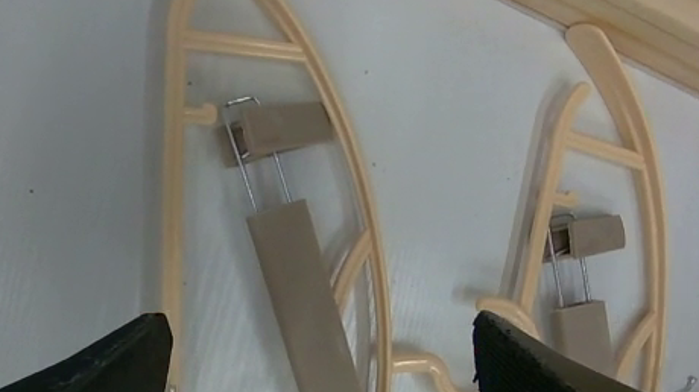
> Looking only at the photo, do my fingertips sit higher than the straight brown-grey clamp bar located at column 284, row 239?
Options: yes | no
no
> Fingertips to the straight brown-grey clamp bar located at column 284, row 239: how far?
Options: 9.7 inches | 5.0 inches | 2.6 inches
5.0 inches
